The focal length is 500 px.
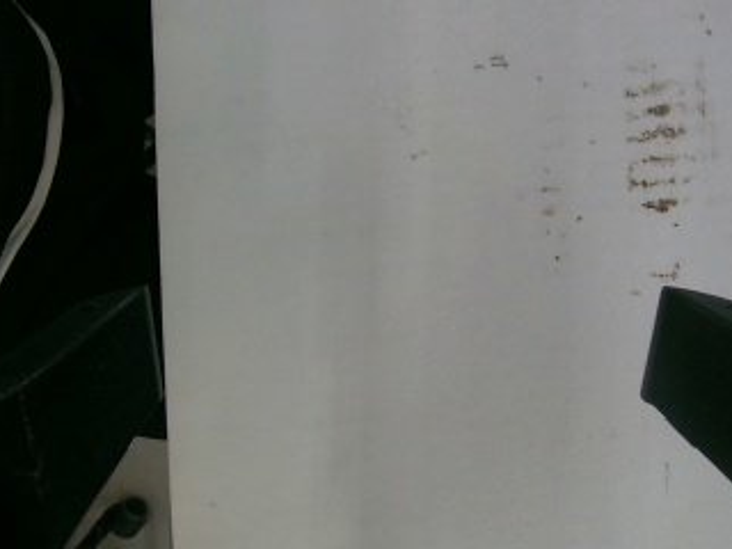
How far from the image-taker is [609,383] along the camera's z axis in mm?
242

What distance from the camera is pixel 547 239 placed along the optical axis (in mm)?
239

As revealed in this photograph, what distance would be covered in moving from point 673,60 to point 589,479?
0.675 feet

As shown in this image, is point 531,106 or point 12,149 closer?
point 531,106

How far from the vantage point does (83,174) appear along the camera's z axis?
34.8 centimetres

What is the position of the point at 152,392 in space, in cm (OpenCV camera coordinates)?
(-3.8, 2.1, 8.8)

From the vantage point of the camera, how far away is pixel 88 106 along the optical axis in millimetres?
351

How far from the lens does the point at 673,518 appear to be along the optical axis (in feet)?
0.799

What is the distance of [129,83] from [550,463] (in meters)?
0.379

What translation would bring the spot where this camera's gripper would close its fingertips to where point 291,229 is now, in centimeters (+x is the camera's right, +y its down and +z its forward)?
(-4.1, -2.7, 12.2)

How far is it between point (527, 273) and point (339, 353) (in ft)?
0.319

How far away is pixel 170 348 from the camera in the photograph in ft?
0.762

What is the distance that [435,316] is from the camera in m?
0.238

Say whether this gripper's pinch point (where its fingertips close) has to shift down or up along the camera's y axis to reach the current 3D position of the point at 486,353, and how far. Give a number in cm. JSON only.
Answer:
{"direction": "down", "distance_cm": 3.1}

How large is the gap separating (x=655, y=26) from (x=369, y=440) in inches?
9.50

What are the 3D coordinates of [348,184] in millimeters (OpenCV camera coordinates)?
(-8, -43, 235)

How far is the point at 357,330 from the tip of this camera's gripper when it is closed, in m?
0.126

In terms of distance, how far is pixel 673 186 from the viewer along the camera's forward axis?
242 millimetres

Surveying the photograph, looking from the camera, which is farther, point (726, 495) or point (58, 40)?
point (58, 40)

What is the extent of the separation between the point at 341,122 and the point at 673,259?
17.2 centimetres

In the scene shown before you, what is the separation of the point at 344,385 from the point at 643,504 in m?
0.157

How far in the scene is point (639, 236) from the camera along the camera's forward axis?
0.791 feet

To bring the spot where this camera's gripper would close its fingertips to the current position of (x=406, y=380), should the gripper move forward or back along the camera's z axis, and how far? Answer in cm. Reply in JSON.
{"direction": "forward", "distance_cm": 12.5}

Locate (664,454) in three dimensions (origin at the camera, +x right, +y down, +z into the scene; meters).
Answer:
(0.145, 0.087, 0.243)

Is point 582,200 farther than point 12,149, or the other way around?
point 12,149
